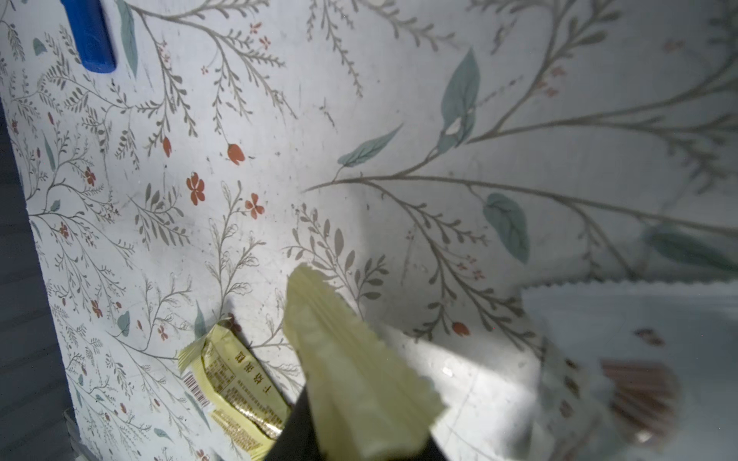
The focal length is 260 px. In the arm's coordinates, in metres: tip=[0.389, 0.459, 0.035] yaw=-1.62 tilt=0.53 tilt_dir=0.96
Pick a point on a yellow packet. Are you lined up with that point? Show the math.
Yellow packet: at (226, 380)
Where the gripper would land: (380, 340)
Offset right in the picture ≈ -0.082 m
Offset up in the picture ≈ -0.037 m
Picture right, in the arm's axes = (cos(yaw), sin(yaw)) = (cos(-1.62), sin(-1.62)) = (-0.049, -0.999)
Picture up, in the arm's axes = (-sin(yaw), cos(yaw)) = (0.999, -0.049)
Move = offset right · picture right + offset up · picture up = -0.082 · (-0.049, -0.999) + (-0.037) · (0.999, -0.049) = (-0.033, 0.084) m
New position = tip + move = (0.389, 0.459) + (-0.033, 0.084) = (0.356, 0.543) m
Distance to move = √((-0.033)² + 0.084²) = 0.090 m
Lined up (within 0.02 m)? 0.090 ≥ 0.02, so no
